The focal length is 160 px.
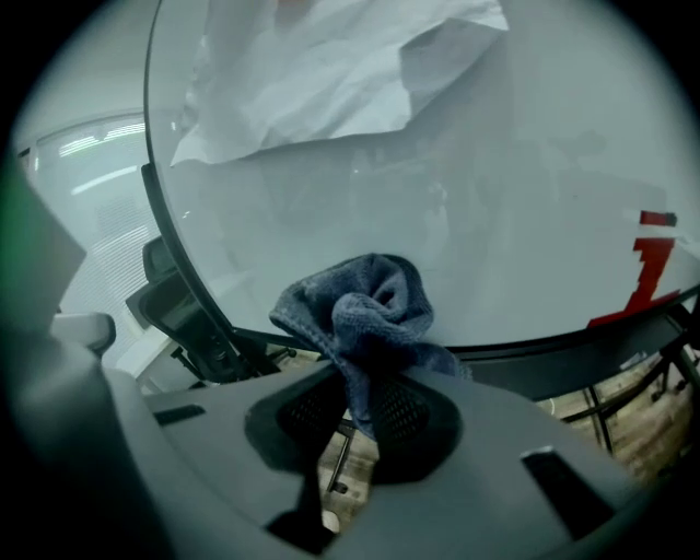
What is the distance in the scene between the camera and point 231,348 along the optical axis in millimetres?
706

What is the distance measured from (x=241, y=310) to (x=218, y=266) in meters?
0.07

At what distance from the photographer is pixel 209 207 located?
0.401 ft

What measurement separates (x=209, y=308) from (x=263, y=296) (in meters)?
0.16

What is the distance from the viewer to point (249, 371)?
2.606ft

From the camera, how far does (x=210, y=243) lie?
145 mm

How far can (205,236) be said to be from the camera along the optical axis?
0.464ft

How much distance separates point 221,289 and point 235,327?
83 millimetres

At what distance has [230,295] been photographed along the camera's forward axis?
0.602 feet

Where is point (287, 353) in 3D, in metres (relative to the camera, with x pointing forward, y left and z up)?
(1.192, 0.552, -0.572)

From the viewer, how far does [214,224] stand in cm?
13.1

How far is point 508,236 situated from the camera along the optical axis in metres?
0.07

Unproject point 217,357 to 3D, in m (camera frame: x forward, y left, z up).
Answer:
(0.689, 0.754, -0.408)
